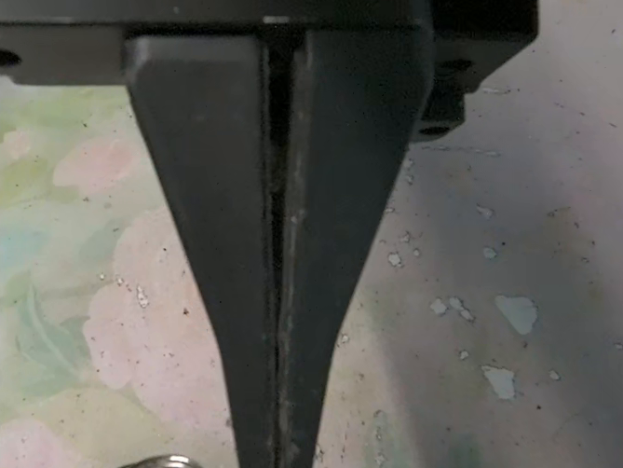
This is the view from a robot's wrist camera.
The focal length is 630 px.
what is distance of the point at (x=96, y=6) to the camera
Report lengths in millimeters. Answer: Around 76 millimeters.
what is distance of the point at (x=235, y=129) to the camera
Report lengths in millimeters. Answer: Around 79 millimeters.
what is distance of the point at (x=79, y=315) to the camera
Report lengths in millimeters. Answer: Around 293 millimeters.
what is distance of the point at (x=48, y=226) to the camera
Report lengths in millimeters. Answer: Around 316 millimeters.
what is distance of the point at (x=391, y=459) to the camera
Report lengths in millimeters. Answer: Around 272 millimeters.
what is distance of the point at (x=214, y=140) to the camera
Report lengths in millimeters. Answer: Around 79 millimeters.
